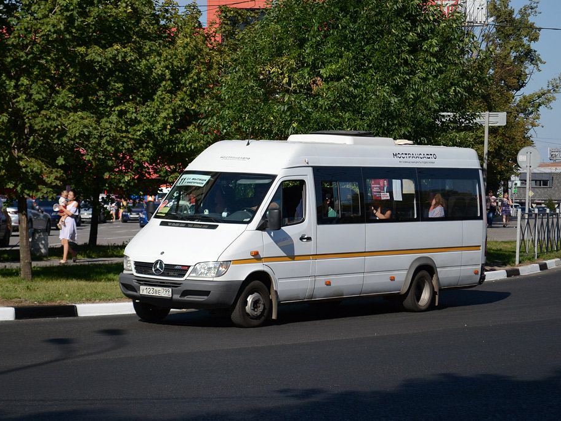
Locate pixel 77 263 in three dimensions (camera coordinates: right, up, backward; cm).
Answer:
(-473, -123, -1895)

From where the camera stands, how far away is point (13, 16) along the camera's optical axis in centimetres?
1383

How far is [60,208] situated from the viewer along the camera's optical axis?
785 inches

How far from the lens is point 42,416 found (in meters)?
5.62

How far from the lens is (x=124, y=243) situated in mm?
27810

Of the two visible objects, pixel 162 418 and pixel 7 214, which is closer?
pixel 162 418

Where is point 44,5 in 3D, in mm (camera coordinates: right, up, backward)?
(-3932, 3408, -13561)

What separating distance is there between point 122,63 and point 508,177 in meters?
35.1

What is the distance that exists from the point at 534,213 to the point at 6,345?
1765 cm

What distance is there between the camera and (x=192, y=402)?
6.15 metres

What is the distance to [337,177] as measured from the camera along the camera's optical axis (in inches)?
452

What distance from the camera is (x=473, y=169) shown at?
45.0 ft

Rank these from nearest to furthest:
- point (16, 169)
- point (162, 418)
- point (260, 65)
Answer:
point (162, 418) → point (16, 169) → point (260, 65)

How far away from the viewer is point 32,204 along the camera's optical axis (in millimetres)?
35340

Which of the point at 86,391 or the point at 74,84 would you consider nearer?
the point at 86,391

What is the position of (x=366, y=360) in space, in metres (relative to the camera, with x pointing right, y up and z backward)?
(0.85, -1.49, -8.09)

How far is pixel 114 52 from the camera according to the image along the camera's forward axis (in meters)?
14.4

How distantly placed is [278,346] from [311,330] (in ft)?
4.96

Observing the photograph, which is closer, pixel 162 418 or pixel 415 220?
pixel 162 418

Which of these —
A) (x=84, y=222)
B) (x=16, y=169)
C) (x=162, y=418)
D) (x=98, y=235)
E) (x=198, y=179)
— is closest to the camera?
(x=162, y=418)

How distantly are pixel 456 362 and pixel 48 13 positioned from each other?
918cm

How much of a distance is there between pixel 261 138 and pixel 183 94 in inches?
242

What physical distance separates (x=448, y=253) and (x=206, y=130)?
8.87 metres
